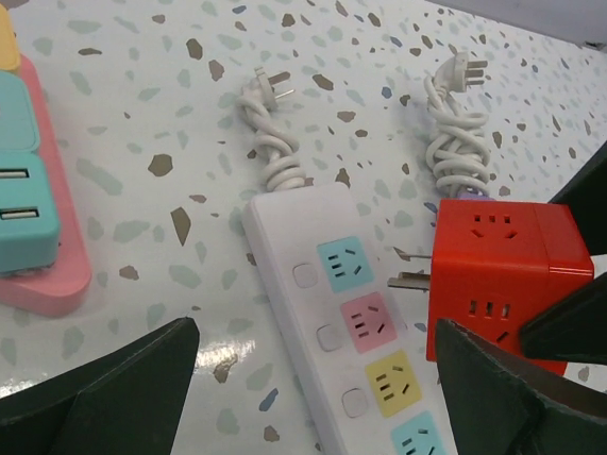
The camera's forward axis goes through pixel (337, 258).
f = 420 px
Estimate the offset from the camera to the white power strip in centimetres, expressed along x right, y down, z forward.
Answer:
2.3, 8.5, 25.7
